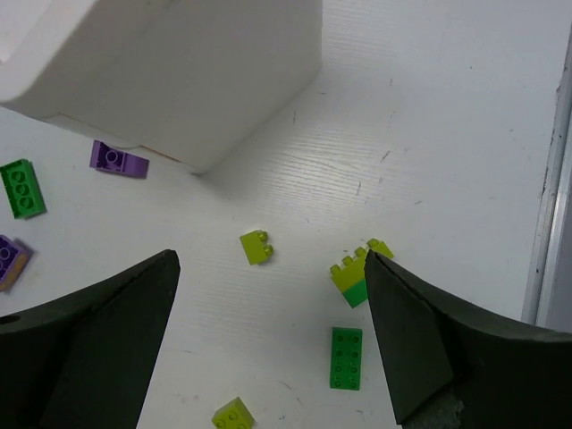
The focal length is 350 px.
1. If the green brick @ (19, 178) were moved to the opposite side of the gripper, would it then be to the left of the gripper from the camera's view?
no
2. If the green brick @ (19, 178) stays put and the yellow-green lego @ (255, 246) is nudged so they touch, which way is the yellow-green lego @ (255, 246) nudged, left or right, as the camera sees it?
left
